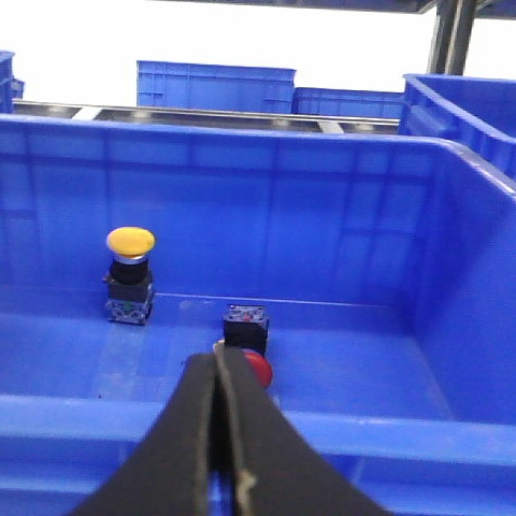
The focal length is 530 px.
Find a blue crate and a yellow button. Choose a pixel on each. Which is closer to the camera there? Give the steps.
Blue crate: pixel (168, 85), depth ~ 147.2 cm
Yellow button: pixel (127, 241), depth ~ 42.7 cm
Comparison: 42.7 < 147.2
Answer: yellow button
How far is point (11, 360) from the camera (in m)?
0.411
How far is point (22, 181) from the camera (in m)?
0.449
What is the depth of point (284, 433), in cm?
8.0
